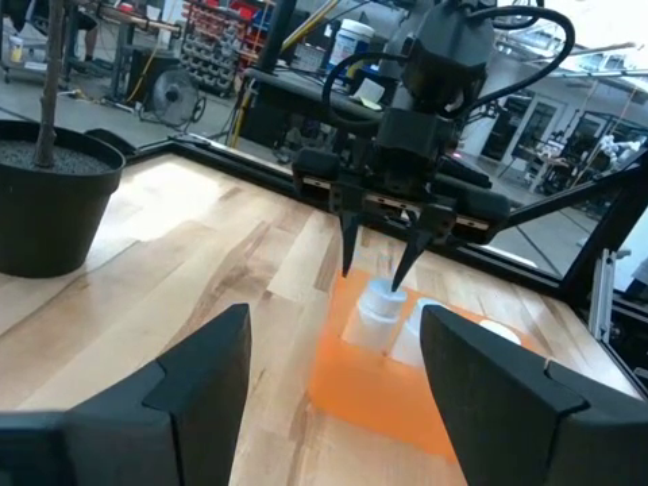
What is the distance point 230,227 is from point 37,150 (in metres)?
0.271

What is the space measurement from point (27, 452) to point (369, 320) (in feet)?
1.123

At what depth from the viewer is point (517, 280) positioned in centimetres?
78.4

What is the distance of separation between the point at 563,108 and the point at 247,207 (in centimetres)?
428.4

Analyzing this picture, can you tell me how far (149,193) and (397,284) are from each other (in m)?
0.372

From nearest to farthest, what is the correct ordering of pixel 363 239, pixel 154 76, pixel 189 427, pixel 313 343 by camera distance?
pixel 189 427 → pixel 313 343 → pixel 363 239 → pixel 154 76

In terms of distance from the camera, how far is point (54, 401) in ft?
0.817

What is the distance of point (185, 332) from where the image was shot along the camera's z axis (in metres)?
0.353

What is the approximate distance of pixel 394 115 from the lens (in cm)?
34.9

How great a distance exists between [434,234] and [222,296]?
207 millimetres

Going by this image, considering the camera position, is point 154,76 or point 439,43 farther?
point 154,76

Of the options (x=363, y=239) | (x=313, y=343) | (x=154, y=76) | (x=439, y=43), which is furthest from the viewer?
(x=154, y=76)

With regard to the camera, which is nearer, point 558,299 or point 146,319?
point 146,319

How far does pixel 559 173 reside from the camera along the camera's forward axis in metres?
4.146

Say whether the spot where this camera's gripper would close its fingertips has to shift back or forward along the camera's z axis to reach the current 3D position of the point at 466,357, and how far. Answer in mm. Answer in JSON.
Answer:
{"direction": "back", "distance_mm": 26}

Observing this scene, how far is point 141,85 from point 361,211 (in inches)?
147.11

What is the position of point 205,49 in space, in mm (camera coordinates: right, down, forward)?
(-1048, -1709, 3804)

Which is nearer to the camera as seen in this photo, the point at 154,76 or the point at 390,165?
the point at 390,165

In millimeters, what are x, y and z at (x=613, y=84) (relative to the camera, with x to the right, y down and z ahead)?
(2508, -1378, 3935)

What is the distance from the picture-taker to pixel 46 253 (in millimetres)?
339

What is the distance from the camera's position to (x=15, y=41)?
11.377 feet

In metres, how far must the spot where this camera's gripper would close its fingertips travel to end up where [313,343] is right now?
0.306

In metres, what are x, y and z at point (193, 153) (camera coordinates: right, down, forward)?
(-0.233, -0.160, 0.767)

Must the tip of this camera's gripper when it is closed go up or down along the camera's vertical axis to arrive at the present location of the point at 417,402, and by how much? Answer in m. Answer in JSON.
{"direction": "down", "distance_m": 0.089}

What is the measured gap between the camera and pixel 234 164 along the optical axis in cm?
77.3

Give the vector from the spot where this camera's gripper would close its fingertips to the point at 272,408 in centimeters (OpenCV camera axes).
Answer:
(-4.1, 9.9, 20.1)

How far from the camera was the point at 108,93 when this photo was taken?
3614 mm
